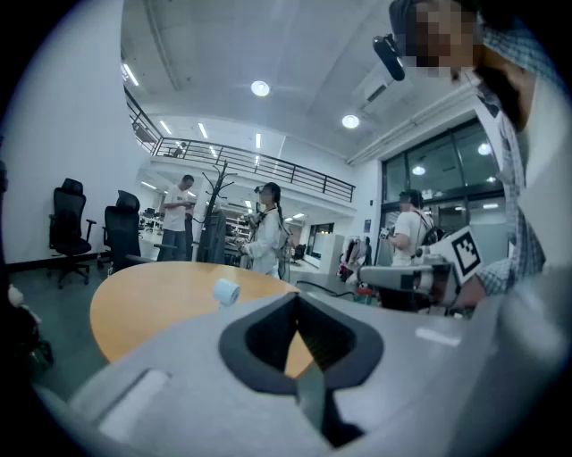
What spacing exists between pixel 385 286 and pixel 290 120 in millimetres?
4758

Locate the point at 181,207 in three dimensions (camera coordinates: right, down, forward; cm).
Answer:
(-163.0, -28.8, 170.2)

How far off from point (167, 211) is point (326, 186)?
405.5 cm

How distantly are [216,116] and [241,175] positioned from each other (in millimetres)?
2317

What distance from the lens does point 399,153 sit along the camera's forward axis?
286.4cm

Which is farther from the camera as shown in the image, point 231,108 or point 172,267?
point 231,108

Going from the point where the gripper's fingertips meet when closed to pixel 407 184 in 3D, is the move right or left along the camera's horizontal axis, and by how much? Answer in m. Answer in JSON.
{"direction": "right", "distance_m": 3.070}

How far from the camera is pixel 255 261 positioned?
4.115 ft

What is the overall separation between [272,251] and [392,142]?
13.853ft

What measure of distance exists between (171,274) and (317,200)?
3.801 m

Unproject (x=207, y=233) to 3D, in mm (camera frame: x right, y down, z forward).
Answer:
(-804, 68, 1198)

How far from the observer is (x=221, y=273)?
787 millimetres

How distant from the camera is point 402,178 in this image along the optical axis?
9.710 ft

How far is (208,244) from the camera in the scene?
1192 mm

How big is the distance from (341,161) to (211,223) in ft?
15.528

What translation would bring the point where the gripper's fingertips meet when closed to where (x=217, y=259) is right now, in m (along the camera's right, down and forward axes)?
(-0.654, 0.242, 0.992)

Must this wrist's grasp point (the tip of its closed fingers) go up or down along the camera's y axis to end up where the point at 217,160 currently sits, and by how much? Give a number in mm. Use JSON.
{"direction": "up", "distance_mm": 1947}

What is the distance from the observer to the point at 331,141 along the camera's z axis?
401.3cm

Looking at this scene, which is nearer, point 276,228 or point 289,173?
point 276,228

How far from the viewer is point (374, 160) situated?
3.576m

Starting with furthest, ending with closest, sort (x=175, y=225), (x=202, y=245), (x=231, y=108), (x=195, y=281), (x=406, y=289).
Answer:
1. (x=231, y=108)
2. (x=175, y=225)
3. (x=202, y=245)
4. (x=195, y=281)
5. (x=406, y=289)

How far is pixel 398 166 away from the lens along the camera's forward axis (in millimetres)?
3080

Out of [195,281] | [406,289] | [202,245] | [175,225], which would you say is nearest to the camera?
[406,289]

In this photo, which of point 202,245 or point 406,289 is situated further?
point 202,245

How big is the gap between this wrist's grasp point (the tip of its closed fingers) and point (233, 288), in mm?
238

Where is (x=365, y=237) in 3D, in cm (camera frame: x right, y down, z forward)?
(213.7, 32.4, 351.1)

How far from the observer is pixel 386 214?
3488mm
